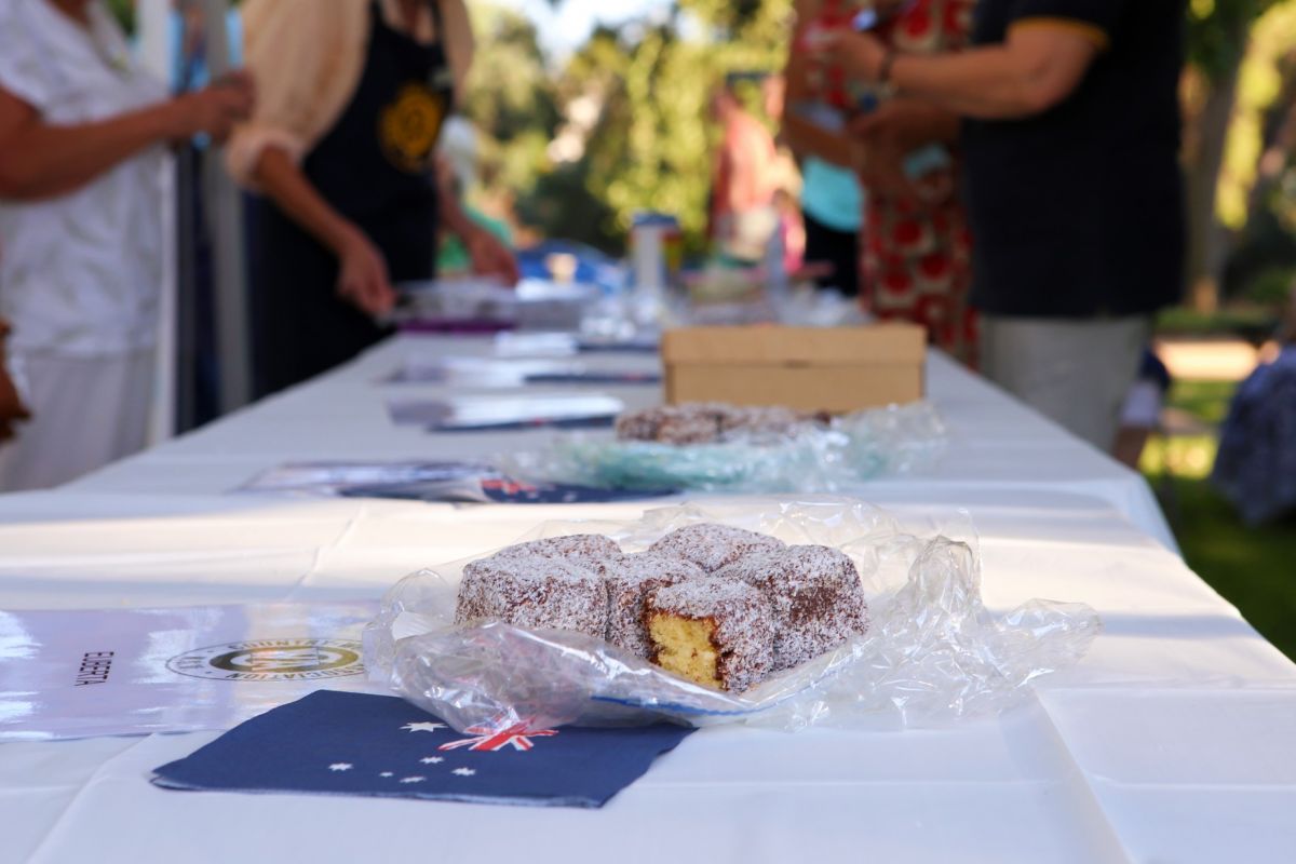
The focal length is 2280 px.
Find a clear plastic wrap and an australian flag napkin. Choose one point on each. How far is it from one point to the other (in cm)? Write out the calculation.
Clear plastic wrap: pixel (831, 689), depth ≈ 111.8 cm
Australian flag napkin: pixel (417, 757), depth ≈ 107.1 cm
Gap in the image plane ≈ 20.0 cm
Depth gap = 111.8 − 107.1 = 4.7 cm
Distance = √(gap in the image plane² + depth gap²) = √(20.0² + 4.7²) = 20.5 cm
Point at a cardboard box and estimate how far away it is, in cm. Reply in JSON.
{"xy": [796, 365], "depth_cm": 179.3}
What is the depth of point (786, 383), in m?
1.794
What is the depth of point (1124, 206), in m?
2.176
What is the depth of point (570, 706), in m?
1.097
